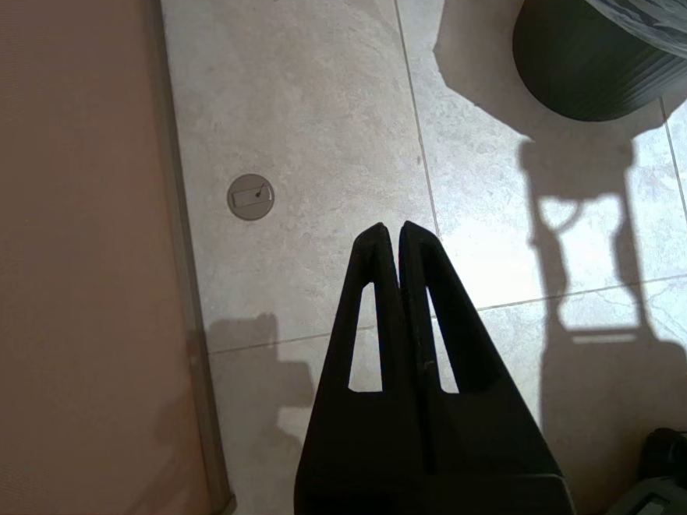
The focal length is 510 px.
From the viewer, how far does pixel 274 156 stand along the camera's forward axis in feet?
2.08

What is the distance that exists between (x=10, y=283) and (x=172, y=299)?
26.2cm

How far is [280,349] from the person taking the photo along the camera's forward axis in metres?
0.62

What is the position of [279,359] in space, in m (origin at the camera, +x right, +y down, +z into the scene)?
(-0.079, 0.124, 0.616)

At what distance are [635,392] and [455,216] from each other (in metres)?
0.30

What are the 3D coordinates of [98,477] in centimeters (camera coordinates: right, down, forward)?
(-18.4, 16.5, 37.7)

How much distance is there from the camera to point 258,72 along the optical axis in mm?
644

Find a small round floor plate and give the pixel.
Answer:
[251,196]

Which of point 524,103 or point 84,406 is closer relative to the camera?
point 84,406

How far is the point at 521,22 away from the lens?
605 mm

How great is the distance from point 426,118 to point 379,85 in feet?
0.24

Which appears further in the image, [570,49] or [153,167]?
[153,167]

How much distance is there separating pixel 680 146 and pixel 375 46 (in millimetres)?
397

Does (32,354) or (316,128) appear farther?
(316,128)

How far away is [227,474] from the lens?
61.0 centimetres

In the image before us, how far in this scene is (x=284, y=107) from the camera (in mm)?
640

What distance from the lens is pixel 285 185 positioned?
2.071 ft

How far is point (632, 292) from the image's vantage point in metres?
0.61
